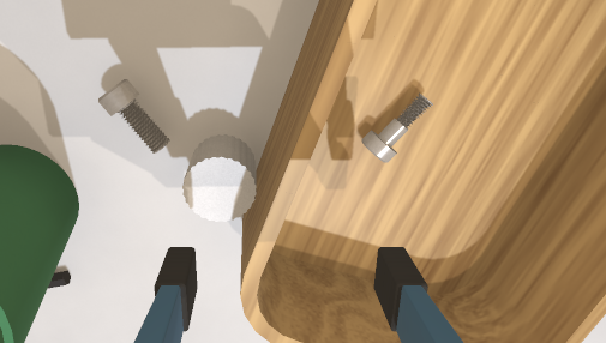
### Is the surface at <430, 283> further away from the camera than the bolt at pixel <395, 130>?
Yes.

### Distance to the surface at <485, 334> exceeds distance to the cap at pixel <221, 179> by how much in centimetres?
4.8 centimeters.

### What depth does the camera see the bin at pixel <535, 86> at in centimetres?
18.4 centimeters.

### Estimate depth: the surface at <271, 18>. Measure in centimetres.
15.7 centimeters.

